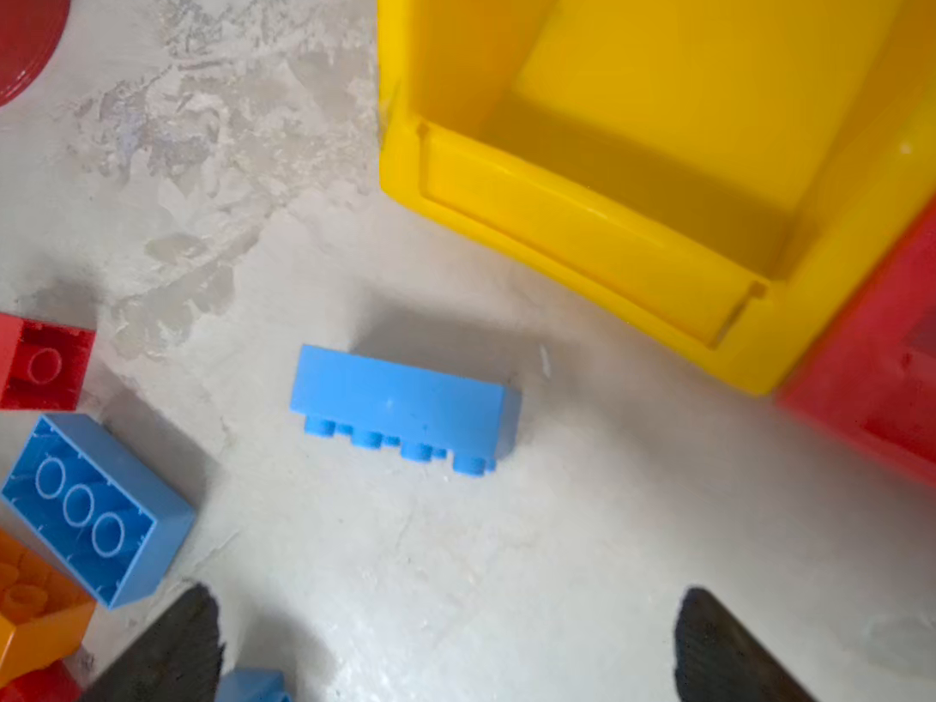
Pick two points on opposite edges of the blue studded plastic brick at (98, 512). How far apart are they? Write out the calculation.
Real span ≈ 7.0 cm
Edge pixels: (24, 447), (165, 571)
Span in the image = √((165 − 24)² + (571 − 447)²) = 188 px
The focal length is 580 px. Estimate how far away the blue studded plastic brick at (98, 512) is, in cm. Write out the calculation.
Depth = focal length × real span / span in the image = 580 × 7.0 / 188 = 21.6 cm
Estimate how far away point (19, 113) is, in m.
0.28
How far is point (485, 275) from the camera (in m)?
0.20
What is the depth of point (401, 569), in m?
0.19
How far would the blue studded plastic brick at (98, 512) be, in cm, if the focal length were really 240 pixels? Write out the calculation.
Depth = focal length × real span / span in the image = 240 × 7.0 / 188 = 8.9 cm
